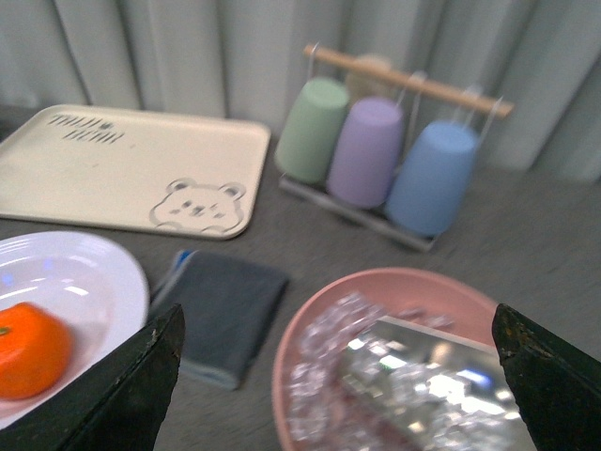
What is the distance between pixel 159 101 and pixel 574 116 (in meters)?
0.686

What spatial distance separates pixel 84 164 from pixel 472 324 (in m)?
0.541

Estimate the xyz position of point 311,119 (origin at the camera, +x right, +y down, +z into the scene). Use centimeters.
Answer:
(1.2, -12.3, 41.7)

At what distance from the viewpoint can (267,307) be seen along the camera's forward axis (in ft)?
1.208

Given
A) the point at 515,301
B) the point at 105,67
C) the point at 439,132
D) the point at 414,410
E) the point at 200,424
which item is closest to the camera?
the point at 414,410

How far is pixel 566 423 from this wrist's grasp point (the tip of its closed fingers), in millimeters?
55

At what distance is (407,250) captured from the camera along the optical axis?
0.474 m

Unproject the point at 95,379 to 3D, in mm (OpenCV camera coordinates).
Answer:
(-39, 29, 71)

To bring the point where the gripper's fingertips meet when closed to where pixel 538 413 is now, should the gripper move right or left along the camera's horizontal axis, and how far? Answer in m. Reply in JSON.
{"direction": "right", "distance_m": 0.046}

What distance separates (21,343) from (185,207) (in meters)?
0.247

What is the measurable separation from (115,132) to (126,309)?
0.376 metres

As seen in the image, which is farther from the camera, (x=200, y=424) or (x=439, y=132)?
(x=439, y=132)

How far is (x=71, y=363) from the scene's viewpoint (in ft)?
1.097

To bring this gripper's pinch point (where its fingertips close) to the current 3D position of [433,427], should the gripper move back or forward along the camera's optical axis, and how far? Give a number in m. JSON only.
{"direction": "forward", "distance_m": 0.148}

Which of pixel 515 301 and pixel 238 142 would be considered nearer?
pixel 515 301

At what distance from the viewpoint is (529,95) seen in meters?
0.581

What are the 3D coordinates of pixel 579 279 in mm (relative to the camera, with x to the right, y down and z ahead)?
(349, 62, 464)

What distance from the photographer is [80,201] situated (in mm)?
486

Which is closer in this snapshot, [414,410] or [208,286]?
[414,410]

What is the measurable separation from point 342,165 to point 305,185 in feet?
0.381

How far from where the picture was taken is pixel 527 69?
1.860 feet

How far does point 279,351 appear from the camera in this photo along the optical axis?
0.255 meters

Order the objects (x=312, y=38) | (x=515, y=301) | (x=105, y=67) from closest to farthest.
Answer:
(x=515, y=301) < (x=312, y=38) < (x=105, y=67)

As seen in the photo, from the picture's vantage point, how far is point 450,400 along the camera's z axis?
10.04 inches

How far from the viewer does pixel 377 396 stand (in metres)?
0.267

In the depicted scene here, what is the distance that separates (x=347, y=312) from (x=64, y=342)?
24.5cm

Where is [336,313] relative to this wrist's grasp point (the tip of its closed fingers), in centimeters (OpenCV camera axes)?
(2.1, 4.4, 20.0)
